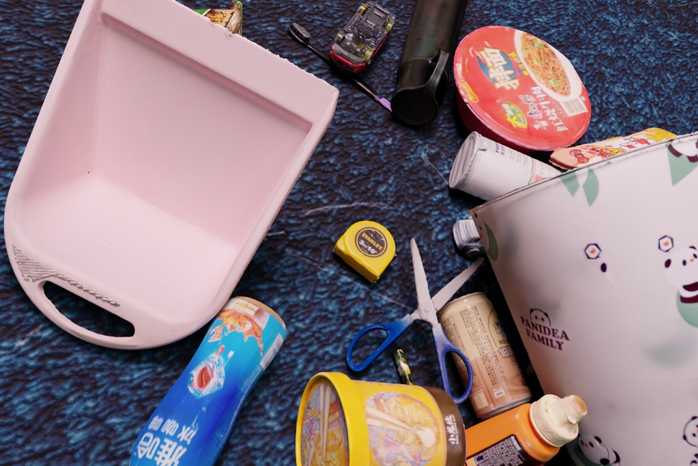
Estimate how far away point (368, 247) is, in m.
0.645
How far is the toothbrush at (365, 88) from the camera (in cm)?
77.4
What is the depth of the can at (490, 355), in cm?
62.8
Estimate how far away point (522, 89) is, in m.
0.773
